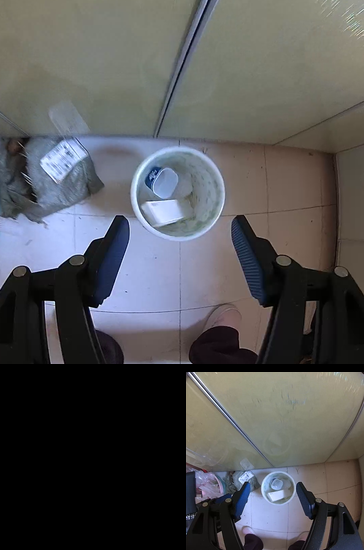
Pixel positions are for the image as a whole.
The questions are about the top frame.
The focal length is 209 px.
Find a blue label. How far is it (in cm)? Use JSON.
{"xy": [152, 176], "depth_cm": 44.2}
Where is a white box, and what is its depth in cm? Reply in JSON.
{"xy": [163, 212], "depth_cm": 40.9}
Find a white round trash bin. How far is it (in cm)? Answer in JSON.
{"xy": [208, 197], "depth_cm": 43.6}
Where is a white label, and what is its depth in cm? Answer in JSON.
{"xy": [63, 159], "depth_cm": 44.9}
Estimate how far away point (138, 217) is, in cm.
36.4
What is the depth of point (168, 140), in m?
0.555
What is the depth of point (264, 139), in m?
0.524
